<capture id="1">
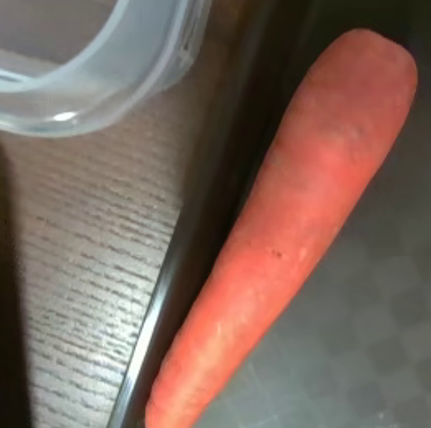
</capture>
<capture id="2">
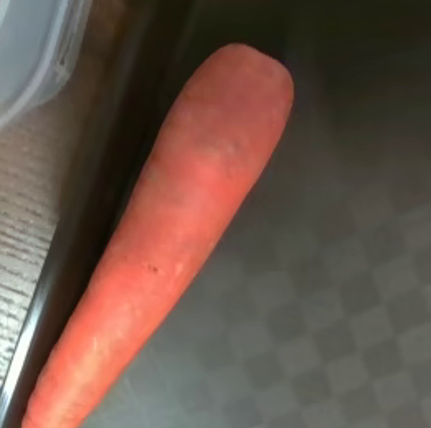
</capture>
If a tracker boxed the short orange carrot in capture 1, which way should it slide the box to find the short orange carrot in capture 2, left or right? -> Left.
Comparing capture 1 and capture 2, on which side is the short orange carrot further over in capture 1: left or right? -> Right.
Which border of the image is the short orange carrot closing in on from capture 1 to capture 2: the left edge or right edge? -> Left edge.
